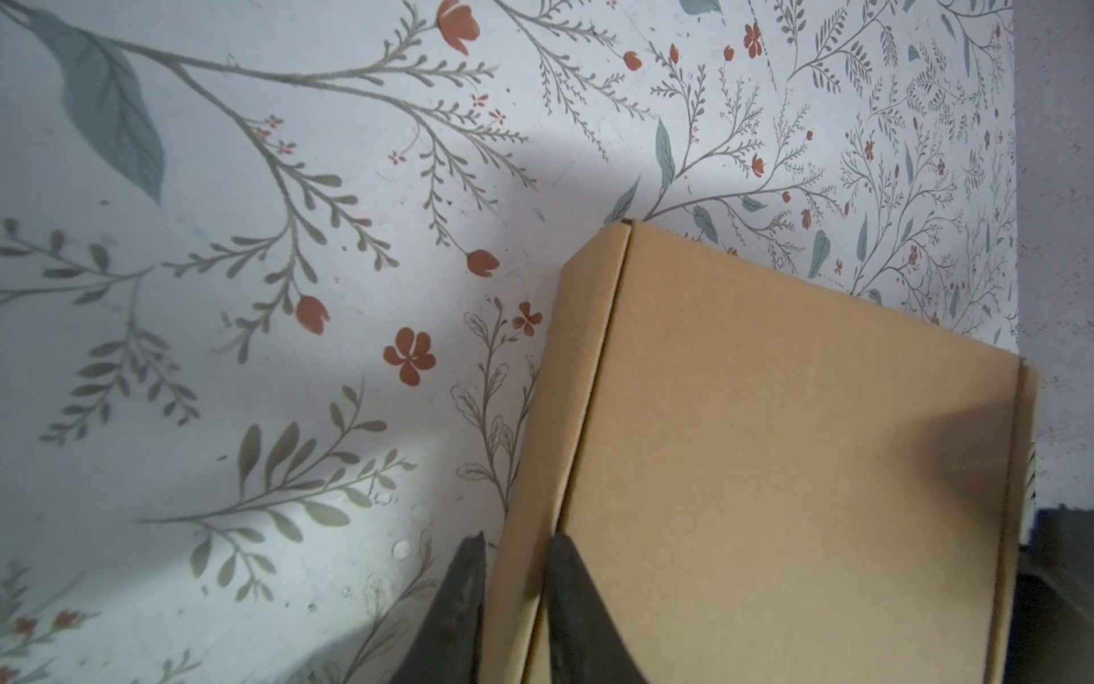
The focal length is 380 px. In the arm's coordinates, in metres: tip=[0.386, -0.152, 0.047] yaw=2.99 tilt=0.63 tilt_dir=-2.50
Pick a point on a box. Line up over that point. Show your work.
Box: at (776, 445)
Where the gripper would land: (520, 554)
Offset right in the image: about 0.075 m
Offset up in the image: about 0.020 m
Image right, in the arm's axes = (cos(yaw), sin(yaw)) = (cos(2.99), sin(2.99)) = (-0.989, 0.151)
Image up, in the arm's axes = (-sin(yaw), cos(yaw)) = (-0.151, -0.989)
Move = offset right * image right + offset up * image up = 0.075 * (-0.989, 0.151) + 0.020 * (-0.151, -0.989) = (-0.077, -0.008) m
New position = tip + move = (0.386, -0.152) + (-0.077, -0.008) = (0.309, -0.160) m
Distance to move = sqrt((-0.077)^2 + (-0.008)^2) = 0.077 m
Lined up already (within 0.02 m)? 0.077 >= 0.02, so no
